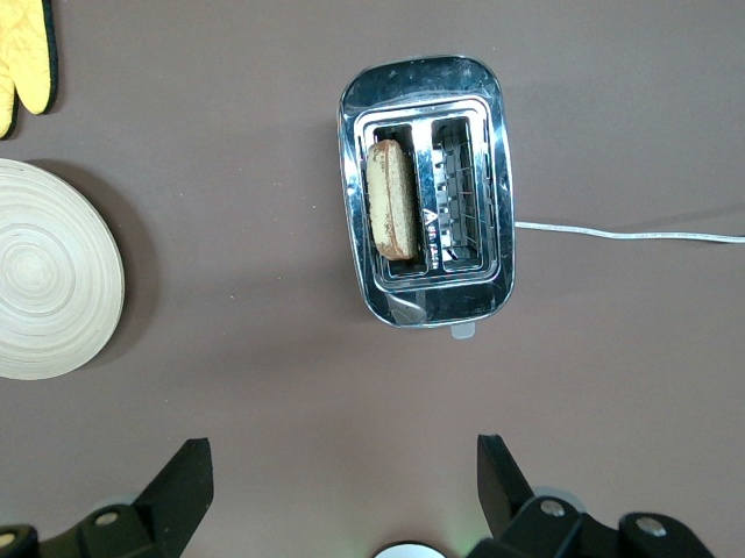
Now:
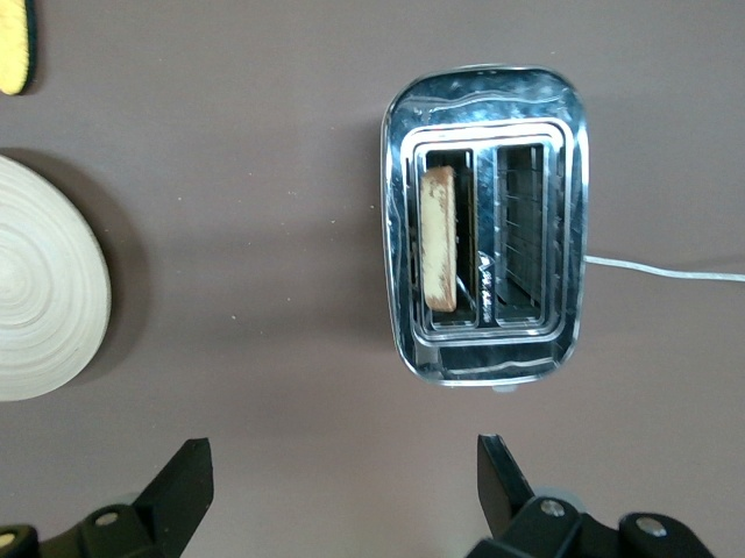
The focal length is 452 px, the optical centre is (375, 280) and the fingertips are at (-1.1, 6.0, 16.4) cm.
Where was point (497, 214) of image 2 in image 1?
[438, 178]
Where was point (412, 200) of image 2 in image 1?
[365, 169]
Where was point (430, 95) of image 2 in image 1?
[372, 83]
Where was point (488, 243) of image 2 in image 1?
[430, 202]
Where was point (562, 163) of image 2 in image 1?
[487, 132]
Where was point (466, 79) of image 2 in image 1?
[401, 68]
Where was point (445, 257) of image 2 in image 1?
[387, 208]
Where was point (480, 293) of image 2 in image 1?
[427, 245]
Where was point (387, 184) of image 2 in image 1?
[344, 159]
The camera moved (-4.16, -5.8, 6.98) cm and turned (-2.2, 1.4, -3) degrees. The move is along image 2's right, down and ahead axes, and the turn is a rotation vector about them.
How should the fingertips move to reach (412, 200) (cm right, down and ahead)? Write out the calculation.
In image 1: (365, 169)
Lens distortion: small
Without the rotation = (365, 169) rotated by (2.2, -1.4, 3) degrees = (360, 150)
Parallax in x = 360 - 412 = -52 px
Pixels from centre = 360 - 375 = -15 px
Depth = (focal length * move right - pixels from centre * move ahead) / parallax = (452 * (-4.16) - (-15) * 6.98) / (-52) = (-1880.32 - (-104.7)) / (-52) = -1775.62 / (-52) = 34.1 cm
Right of the camera = (x - centre x) * depth / focal length = (412 - 375) * 34.1 / 452 = 2.8 cm
Down from the camera = (y - centre y) * depth / focal length = (200 - 280) * 34.1 / 452 = -6.0 cm
From the fingertips = (right, down, depth) - fingertips = (2.8, -6.0, 34.1) - (-1.1, 6.0, 16.4) = (3.9, -12.0, 17.7) cm
Would the fingertips close on that exact spot? no
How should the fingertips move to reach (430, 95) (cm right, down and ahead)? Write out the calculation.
In image 1: (372, 83)
Lens distortion: small
Without the rotation = (372, 83) rotated by (2.2, -1.4, 3) degrees = (372, 62)
Parallax in x = 372 - 430 = -58 px
Pixels from centre = 372 - 375 = -3 px
Depth = (focal length * move right - pixels from centre * move ahead) / parallax = (452 * (-4.16) - (-3) * 6.98) / (-58) = (-1880.32 - (-20.94)) / (-58) = -1859.38 / (-58) = 32.1 cm
Right of the camera = (x - centre x) * depth / focal length = (430 - 375) * 32.1 / 452 = 3.9 cm
Down from the camera = (y - centre y) * depth / focal length = (95 - 280) * 32.1 / 452 = -13.1 cm
From the fingertips = (right, down, depth) - fingertips = (3.9, -13.1, 32.1) - (-1.1, 6.0, 16.4) = (5.0, -19.1, 15.7) cm
Would the fingertips close on that exact spot? no
